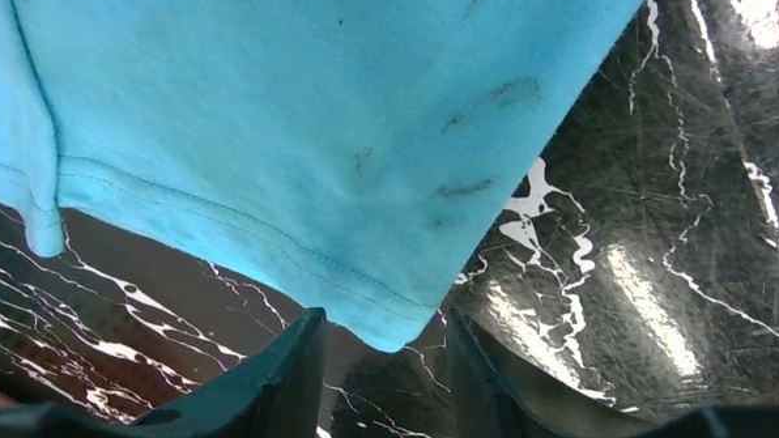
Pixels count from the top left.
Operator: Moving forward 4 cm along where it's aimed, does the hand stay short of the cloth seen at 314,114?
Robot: no
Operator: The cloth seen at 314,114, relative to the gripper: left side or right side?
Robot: left
